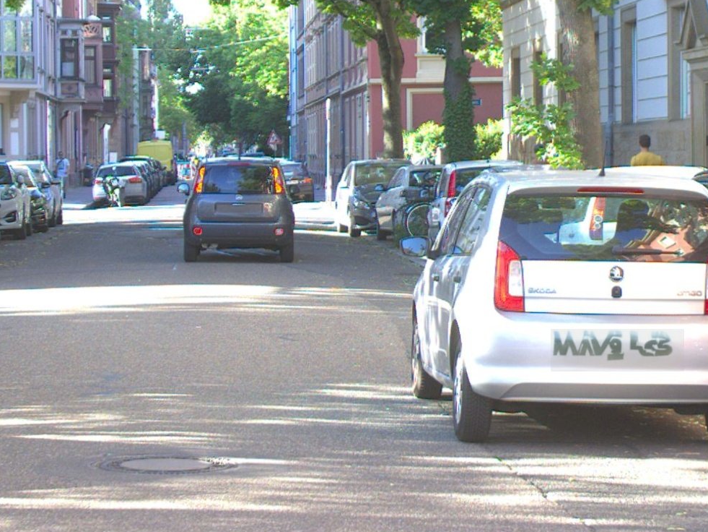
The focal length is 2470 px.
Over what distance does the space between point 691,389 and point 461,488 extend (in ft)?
6.40

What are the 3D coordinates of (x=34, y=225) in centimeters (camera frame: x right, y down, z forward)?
(-608, -76, 4711)

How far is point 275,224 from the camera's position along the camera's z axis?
116 feet

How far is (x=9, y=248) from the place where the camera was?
39.7m

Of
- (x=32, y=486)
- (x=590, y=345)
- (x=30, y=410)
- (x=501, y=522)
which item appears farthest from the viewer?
(x=30, y=410)

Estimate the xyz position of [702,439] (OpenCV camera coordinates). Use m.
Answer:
(1.95, 0.96, 13.83)

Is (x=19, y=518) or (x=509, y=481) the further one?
(x=509, y=481)

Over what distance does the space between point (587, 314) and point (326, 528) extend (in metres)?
3.19

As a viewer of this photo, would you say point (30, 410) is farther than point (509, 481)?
Yes

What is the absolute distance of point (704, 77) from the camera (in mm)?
38165

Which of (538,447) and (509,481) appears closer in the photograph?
(509,481)

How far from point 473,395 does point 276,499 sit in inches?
103

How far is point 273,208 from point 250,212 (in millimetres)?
356

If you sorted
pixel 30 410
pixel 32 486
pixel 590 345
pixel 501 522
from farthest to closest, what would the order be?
pixel 30 410 → pixel 590 345 → pixel 32 486 → pixel 501 522

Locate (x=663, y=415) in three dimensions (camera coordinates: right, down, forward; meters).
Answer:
(1.90, 0.91, 15.15)

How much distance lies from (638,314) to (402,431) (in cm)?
166

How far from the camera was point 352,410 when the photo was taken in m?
15.1

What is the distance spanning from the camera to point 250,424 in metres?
14.2

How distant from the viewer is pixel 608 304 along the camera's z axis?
13.1 metres

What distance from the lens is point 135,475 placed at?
12.0 m

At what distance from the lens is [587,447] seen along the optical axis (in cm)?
1342

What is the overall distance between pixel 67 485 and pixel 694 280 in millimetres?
3626

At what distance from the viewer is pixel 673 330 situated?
42.8ft
